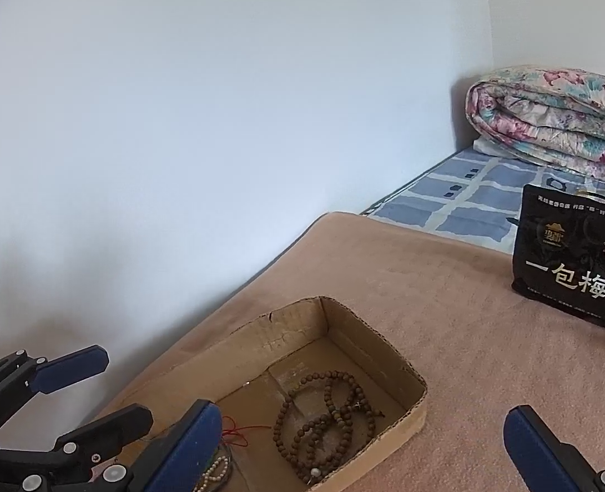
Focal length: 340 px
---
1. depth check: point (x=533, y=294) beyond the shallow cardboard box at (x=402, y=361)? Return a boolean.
True
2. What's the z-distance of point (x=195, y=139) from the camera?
42.2cm
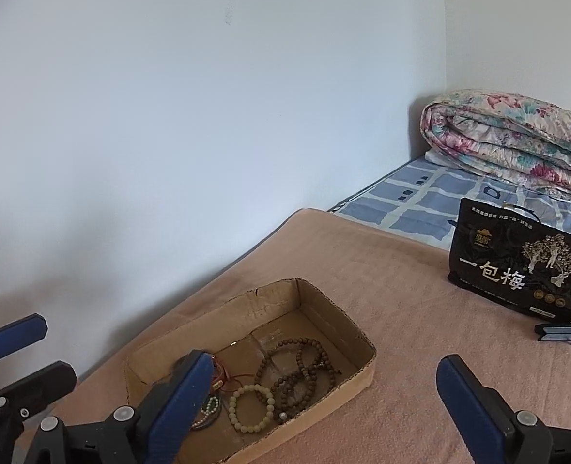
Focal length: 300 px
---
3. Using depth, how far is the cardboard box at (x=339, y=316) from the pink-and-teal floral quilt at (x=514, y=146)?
94.2cm
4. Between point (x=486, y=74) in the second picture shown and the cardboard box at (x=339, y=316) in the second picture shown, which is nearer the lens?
The cardboard box at (x=339, y=316) in the second picture shown
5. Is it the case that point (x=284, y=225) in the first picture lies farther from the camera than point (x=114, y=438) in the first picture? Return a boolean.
True
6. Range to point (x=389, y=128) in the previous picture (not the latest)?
72.6cm
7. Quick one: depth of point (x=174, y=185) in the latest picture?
44.0cm
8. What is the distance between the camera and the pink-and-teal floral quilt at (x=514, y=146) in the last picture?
77.9cm
